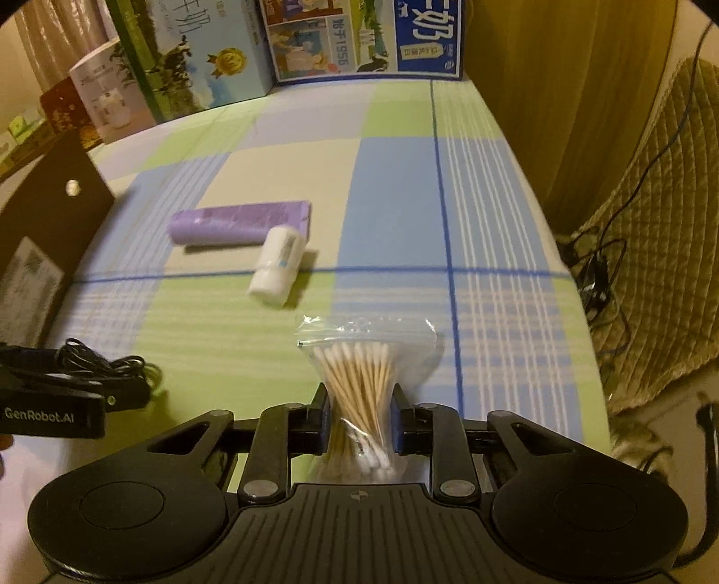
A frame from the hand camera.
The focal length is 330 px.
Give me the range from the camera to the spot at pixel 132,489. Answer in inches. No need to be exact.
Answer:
~2 inches
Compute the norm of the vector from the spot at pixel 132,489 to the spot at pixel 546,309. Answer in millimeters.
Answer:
~222 millimeters
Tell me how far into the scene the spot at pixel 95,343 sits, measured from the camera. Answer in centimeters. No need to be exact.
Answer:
~21 centimeters
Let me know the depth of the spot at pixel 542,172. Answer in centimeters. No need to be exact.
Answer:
~62 centimeters
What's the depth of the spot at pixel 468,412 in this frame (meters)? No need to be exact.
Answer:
~0.17 meters
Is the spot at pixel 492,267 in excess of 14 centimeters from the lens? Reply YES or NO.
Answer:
YES
